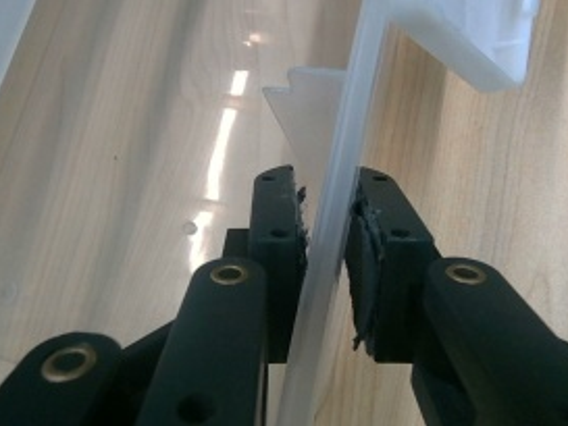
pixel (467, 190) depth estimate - 16.8 cm
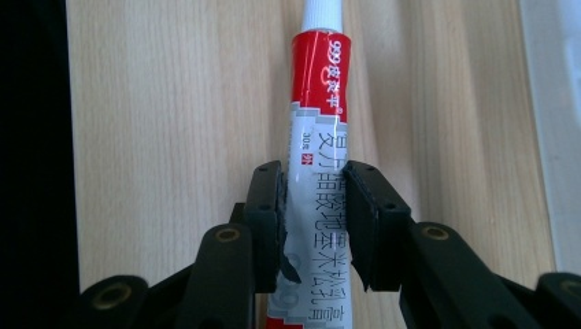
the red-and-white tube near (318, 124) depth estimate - 9.2 cm
